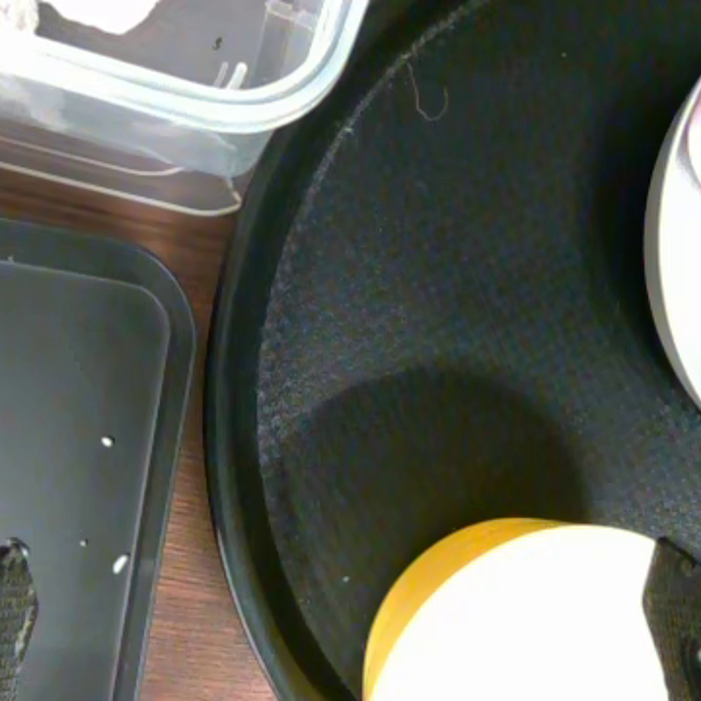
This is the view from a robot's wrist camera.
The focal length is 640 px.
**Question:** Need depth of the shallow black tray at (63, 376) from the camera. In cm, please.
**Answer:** Close to 19.2 centimetres.

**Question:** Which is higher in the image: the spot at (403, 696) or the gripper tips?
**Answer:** In the image, the gripper tips appear higher than the spot at (403, 696).

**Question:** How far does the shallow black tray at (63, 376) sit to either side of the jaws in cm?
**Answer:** From here, 8.5 centimetres left.

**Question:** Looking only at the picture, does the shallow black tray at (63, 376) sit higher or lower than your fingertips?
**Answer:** In the picture, the shallow black tray at (63, 376) appears higher than the fingertips.

